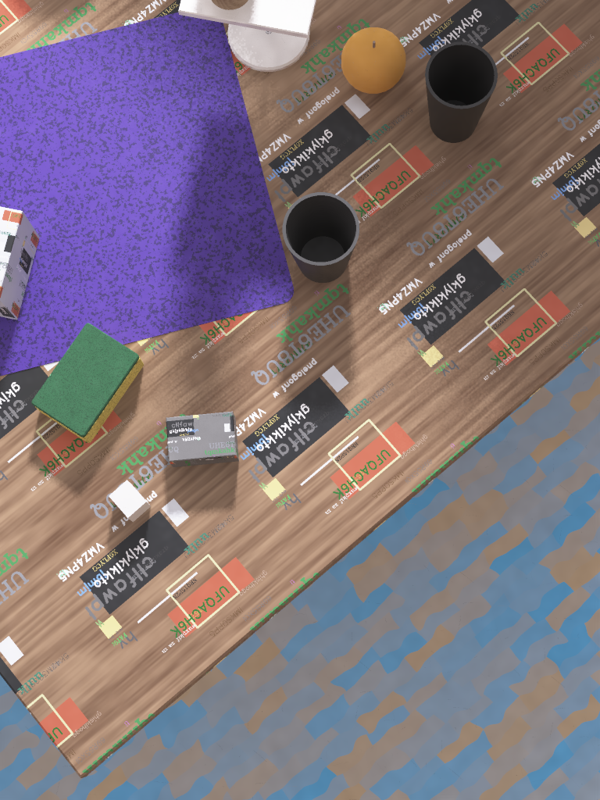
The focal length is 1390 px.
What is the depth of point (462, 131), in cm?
132.0
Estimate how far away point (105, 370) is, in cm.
128.1
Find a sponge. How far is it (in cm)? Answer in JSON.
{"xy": [87, 383], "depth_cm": 127.9}
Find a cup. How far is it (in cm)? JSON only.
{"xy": [321, 235], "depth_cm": 133.3}
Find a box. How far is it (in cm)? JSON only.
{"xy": [202, 439], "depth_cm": 126.8}
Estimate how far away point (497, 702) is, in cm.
185.7
